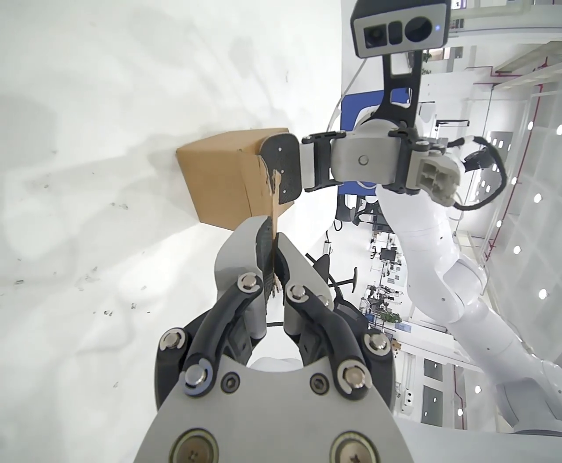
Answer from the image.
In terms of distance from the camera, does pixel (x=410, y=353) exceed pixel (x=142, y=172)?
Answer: Yes.
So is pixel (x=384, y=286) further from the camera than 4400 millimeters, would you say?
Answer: Yes.
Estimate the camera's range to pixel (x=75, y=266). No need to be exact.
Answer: That's 148 millimeters.
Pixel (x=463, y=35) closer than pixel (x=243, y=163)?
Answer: No.
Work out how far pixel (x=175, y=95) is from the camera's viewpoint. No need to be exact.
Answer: Around 190 millimeters.
